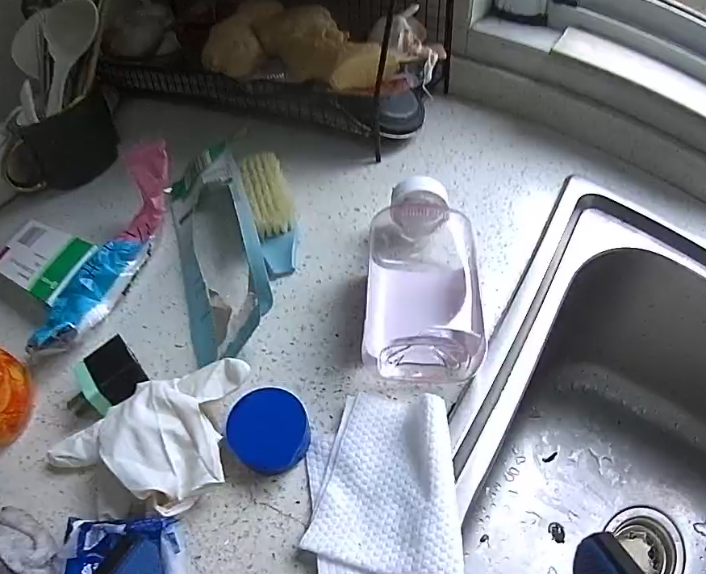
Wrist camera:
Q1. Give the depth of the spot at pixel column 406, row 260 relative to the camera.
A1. 26.6 cm

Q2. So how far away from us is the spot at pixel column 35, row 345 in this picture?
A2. 27.1 cm

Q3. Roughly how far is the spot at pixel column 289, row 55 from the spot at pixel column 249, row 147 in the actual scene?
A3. 9.2 cm

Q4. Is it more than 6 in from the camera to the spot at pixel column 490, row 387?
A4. yes

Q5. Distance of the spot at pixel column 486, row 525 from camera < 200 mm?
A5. no

